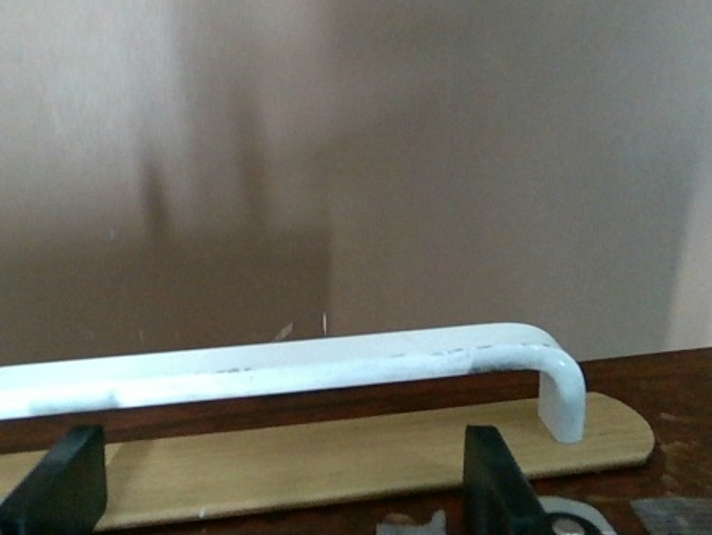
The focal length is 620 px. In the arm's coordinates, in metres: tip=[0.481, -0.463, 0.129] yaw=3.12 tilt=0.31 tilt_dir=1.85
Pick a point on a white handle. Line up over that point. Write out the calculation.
White handle: pixel (10, 393)
Spot straight below the gripper: (275, 235)
Offset right in the picture ~ -0.065 m
Offset up in the picture ~ 0.027 m (as if seen from straight overhead; perspective puts the point's pixel below the landing spot)
Picture right, in the arm's axes = (cos(yaw), sin(yaw)) = (cos(3.12), sin(3.12)) = (-1.000, 0.022)
Picture up, in the arm's axes = (-sin(yaw), cos(yaw)) = (-0.022, -1.000)
Move = offset right * picture right + offset up * picture up = -0.065 * (-1.000, 0.022) + 0.027 * (-0.022, -1.000) = (0.064, -0.028) m
Target = tip + move = (0.481, -0.463) + (0.064, -0.028) = (0.545, -0.491) m
Distance to move = sqrt(0.064**2 + (-0.028)**2) = 0.070 m
Already lined up (within 0.02 m)? 0.070 >= 0.02, so no
